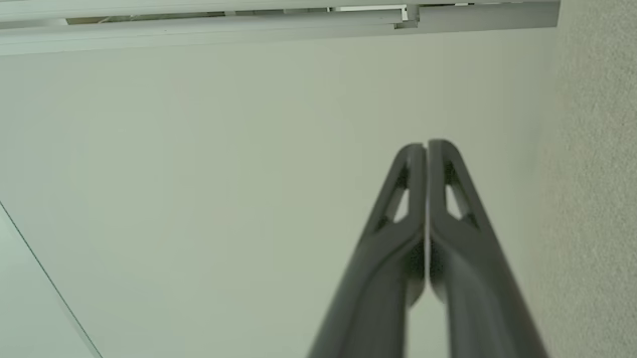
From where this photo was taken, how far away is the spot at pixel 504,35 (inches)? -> around 27.9 inches
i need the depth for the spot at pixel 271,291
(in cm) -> around 115.5 centimetres
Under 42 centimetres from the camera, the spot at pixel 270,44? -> no
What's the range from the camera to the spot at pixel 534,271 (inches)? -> around 18.8 inches
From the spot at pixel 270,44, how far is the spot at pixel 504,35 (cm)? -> around 36.2 centimetres
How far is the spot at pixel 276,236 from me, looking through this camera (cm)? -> around 104.3 centimetres
